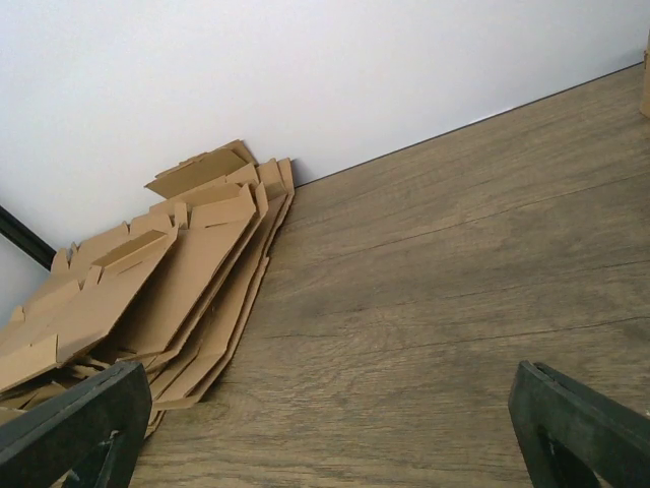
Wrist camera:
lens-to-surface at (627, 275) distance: 9.7 inches
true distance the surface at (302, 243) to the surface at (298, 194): 4.6 inches
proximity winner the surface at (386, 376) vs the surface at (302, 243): The surface at (386, 376)
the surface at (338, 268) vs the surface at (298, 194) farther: The surface at (298, 194)
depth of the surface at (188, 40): 19.2 inches
